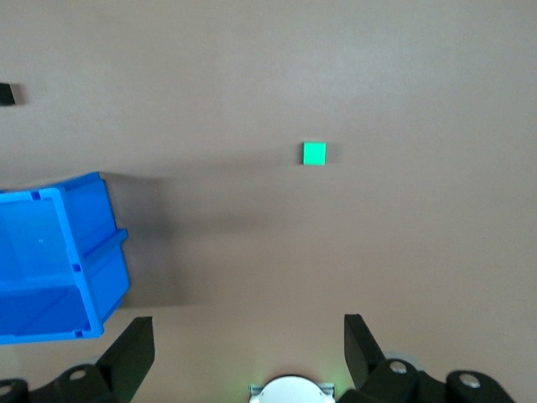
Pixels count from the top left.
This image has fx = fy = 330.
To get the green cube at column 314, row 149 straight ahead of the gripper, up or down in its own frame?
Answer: up
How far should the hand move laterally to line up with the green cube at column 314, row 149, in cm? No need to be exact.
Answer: right 9 centimeters
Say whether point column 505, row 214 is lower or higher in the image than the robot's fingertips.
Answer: higher
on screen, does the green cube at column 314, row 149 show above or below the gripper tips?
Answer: above
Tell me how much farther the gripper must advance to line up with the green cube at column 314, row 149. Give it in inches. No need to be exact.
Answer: approx. 15 inches
